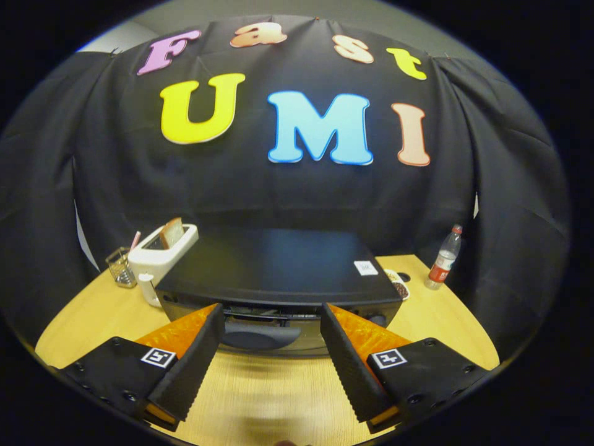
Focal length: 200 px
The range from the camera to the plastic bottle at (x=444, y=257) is 17.3in.
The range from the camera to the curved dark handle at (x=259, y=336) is 6.6in.
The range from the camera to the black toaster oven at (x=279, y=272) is 10.1in.
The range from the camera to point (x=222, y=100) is 19.2in.
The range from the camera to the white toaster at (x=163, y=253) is 13.1in.
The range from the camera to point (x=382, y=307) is 8.2in.
